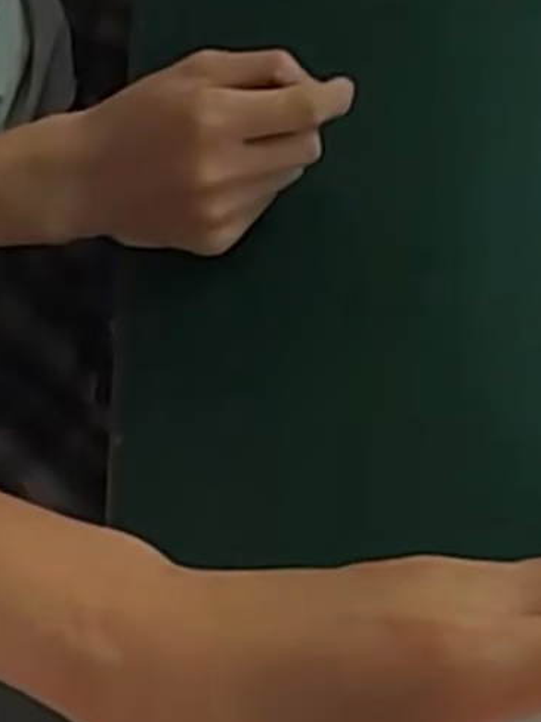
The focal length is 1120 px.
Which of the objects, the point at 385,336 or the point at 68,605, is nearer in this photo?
the point at 68,605

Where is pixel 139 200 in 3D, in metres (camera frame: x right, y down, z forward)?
(-0.060, -0.073, 0.513)

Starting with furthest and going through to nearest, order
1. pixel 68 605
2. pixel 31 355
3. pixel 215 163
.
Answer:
pixel 31 355
pixel 215 163
pixel 68 605

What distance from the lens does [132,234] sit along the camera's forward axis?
1.756 ft

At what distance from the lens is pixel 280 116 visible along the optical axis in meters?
0.498

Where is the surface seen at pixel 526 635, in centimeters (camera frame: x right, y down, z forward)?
(5.1, 5.5, 22.4)

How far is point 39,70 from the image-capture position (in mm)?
749

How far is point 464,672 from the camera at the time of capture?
22.0cm

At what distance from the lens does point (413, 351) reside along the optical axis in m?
0.579

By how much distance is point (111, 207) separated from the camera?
0.522 m

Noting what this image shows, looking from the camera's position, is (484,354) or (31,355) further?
(31,355)

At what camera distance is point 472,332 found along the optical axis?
1.878ft

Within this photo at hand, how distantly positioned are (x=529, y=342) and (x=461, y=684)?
0.359 metres

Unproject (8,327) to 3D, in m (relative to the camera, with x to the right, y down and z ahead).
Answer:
(-0.172, -0.021, 0.729)

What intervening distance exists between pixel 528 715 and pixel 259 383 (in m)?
0.382

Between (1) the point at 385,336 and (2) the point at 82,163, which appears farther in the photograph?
(1) the point at 385,336

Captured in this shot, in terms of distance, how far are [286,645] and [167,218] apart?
31.8cm

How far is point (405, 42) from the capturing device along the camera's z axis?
24.12 inches

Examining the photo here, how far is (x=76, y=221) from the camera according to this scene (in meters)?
0.530

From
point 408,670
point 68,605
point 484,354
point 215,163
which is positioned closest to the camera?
point 408,670

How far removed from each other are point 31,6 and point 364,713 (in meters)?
0.644

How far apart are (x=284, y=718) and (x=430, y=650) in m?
0.033

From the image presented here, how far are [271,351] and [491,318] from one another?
11.5 cm
